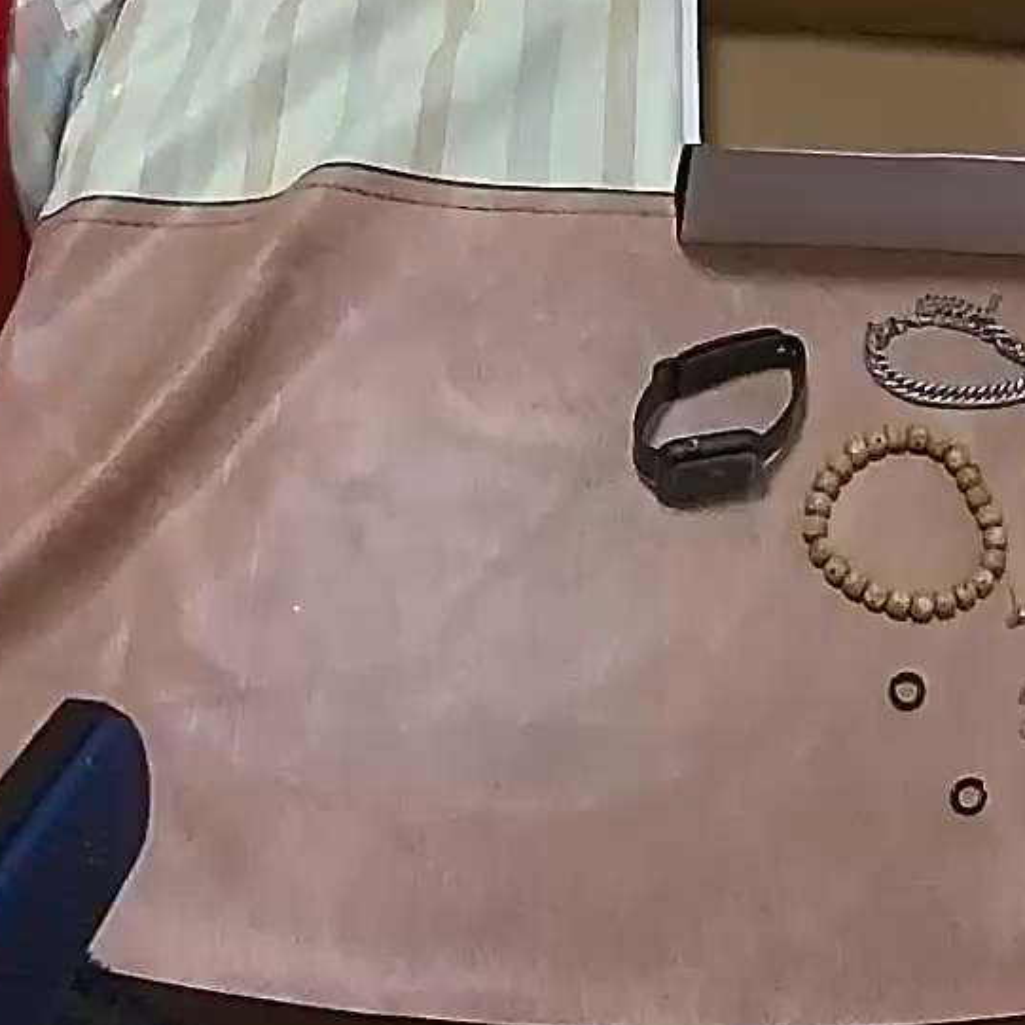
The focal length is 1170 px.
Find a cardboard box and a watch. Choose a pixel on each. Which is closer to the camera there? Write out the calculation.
Cardboard box: pixel (876, 88), depth ≈ 49.8 cm
Watch: pixel (719, 463), depth ≈ 42.7 cm
Depths: 42.7 < 49.8
Closer: watch
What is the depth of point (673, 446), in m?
0.400
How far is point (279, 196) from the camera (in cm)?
46.3
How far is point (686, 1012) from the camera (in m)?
0.347
